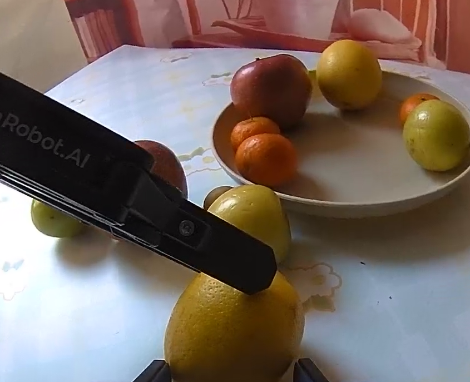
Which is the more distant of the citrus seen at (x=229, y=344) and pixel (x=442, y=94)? pixel (x=442, y=94)
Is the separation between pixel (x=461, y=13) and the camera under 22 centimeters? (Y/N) N
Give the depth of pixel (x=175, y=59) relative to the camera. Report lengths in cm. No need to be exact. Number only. 55
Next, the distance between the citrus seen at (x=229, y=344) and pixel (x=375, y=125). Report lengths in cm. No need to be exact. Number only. 24
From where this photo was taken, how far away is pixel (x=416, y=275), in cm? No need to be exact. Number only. 20
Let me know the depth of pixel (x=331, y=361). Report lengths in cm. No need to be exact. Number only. 18
